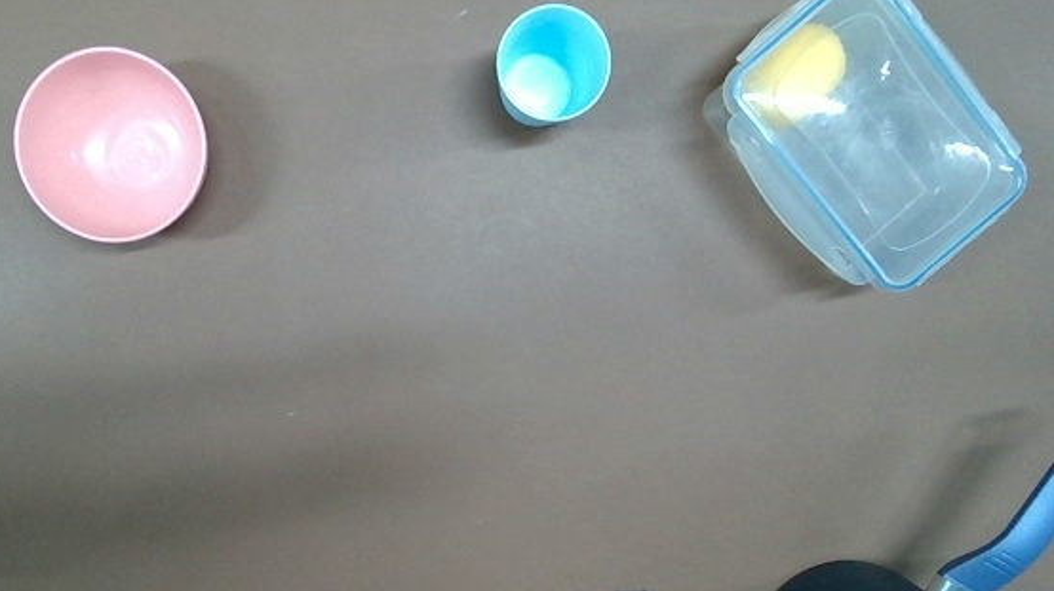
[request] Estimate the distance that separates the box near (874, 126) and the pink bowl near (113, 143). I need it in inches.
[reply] 22.2 in
